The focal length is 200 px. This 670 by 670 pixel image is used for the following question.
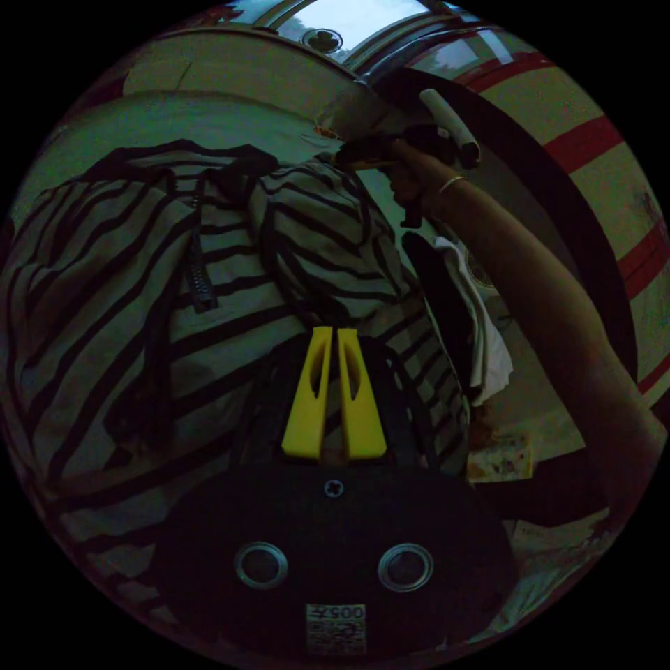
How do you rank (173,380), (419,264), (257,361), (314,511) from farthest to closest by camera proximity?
(419,264) > (257,361) > (173,380) > (314,511)

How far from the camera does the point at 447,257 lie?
491 millimetres

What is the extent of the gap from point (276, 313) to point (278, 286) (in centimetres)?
3.8

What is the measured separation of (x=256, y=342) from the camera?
20.1 centimetres

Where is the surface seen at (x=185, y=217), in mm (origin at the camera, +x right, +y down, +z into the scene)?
(-176, -142, 154)

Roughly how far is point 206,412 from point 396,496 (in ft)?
0.577

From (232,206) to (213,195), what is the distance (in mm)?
36

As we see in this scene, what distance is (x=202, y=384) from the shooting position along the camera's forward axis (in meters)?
0.154

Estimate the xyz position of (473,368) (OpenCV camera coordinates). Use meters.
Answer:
(0.374, 0.072, 0.474)

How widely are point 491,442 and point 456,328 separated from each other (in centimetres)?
196.5

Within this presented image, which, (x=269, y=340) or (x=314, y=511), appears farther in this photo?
(x=269, y=340)

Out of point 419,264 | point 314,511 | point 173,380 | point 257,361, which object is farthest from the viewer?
point 419,264

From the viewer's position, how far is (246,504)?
40mm

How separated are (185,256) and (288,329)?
150 mm

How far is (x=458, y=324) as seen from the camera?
0.488 metres

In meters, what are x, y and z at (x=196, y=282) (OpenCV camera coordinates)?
(-0.157, -0.065, 0.175)

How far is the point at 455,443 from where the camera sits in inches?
13.67

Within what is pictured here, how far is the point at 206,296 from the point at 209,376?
0.085 metres

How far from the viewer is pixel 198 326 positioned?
0.541ft

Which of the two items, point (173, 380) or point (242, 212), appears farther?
point (242, 212)

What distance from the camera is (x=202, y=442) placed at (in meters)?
0.138

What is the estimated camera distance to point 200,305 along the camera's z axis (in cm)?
17.2
